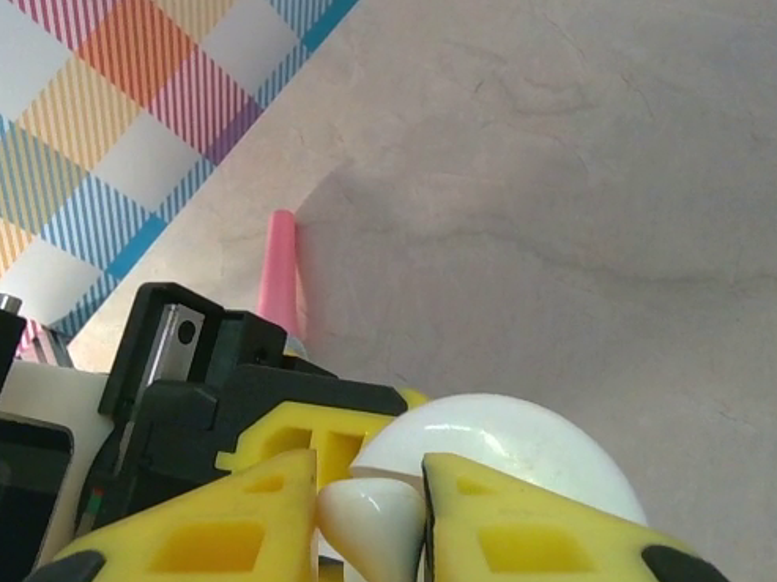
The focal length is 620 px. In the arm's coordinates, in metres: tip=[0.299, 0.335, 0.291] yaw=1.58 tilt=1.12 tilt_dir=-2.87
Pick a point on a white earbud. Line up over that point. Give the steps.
White earbud: at (371, 518)
Where the gripper would land: (387, 491)
Gap right in the picture ≈ 0.007 m (as if seen from straight overhead; perspective puts the point's pixel left of the landing spot)
Gap up in the picture ≈ -0.008 m
Picture right, in the arm's axes = (cos(yaw), sin(yaw)) = (cos(1.58), sin(1.58)) = (-0.009, 1.000)
Picture up, in the arm's axes = (-sin(yaw), cos(yaw)) = (-1.000, -0.009)
Move = gap right × picture right + gap up × picture up = 0.007 × (-0.009, 1.000) + (-0.008) × (-1.000, -0.009) = (0.008, 0.007) m
Goal = tip + move = (0.299, 0.335) + (0.008, 0.007) = (0.307, 0.342) m
Distance to move = √(0.008² + 0.007²) = 0.011 m
Already lined up (within 0.02 m)? 0.011 < 0.02, so yes
